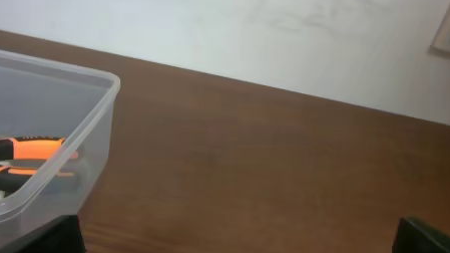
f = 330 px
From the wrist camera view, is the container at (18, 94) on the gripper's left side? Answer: yes
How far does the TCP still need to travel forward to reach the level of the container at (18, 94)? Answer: about 9.2 inches
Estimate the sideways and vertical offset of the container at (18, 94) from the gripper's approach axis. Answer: 8.8 inches to the left, then 1.9 inches down
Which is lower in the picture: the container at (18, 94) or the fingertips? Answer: the fingertips
